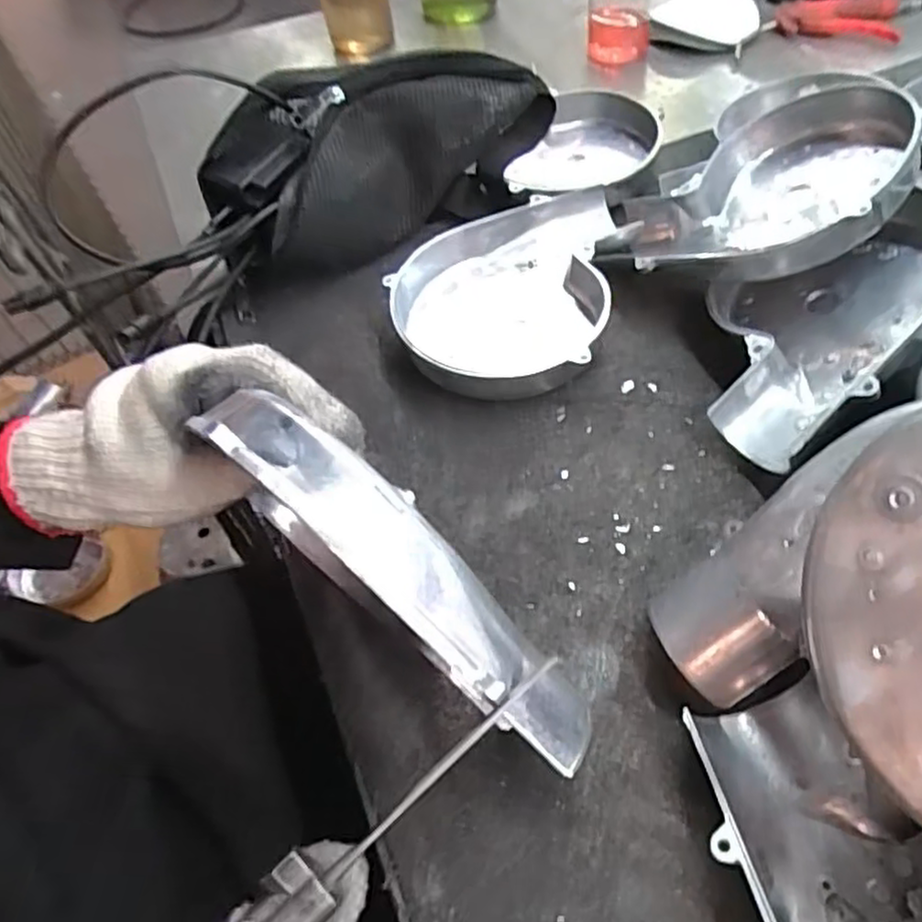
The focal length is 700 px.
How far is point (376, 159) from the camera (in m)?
0.475
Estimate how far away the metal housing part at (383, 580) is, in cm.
25.6
